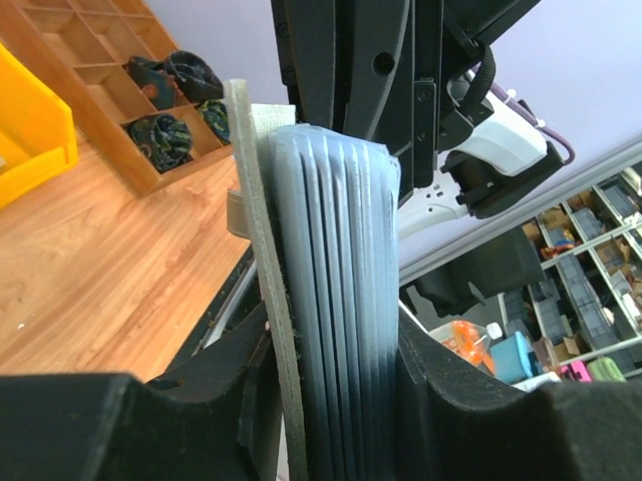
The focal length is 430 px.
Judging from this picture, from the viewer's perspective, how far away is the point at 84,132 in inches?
22.50

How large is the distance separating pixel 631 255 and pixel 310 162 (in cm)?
555.5

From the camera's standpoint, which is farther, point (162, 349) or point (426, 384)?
point (162, 349)

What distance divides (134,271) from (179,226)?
109mm

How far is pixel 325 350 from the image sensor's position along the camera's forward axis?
86mm

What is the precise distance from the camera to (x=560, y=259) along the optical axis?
4.811m

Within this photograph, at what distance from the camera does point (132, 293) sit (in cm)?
51.3

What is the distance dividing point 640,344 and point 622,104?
415.3 cm

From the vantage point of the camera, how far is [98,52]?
616 mm

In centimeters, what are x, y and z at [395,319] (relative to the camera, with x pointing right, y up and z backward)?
(1.6, -1.7, -9.0)

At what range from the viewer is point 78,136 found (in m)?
0.565

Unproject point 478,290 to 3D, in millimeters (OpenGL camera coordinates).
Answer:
(907, -285, -2437)

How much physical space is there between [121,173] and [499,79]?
24.27 inches

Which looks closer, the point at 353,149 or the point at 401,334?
the point at 353,149

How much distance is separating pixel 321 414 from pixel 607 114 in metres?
0.846

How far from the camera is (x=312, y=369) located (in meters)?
0.085

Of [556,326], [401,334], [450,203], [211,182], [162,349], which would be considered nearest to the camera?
[401,334]

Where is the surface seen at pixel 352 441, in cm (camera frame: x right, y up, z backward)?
(0.7, -4.3, -9.1)

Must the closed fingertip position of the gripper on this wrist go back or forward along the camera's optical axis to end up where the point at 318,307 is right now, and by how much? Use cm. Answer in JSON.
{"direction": "back", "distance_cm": 6.6}

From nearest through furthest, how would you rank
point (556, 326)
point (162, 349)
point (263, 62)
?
point (162, 349) < point (263, 62) < point (556, 326)

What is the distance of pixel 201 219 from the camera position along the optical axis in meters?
0.663

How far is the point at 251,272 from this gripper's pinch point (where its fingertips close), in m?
0.556

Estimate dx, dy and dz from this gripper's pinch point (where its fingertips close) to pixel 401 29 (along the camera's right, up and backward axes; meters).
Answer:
(0.023, 0.096, -0.005)

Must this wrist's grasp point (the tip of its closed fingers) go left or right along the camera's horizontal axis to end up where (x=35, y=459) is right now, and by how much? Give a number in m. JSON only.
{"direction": "left", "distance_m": 0.027}

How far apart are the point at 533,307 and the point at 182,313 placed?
188.67 inches

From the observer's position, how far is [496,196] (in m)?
0.545
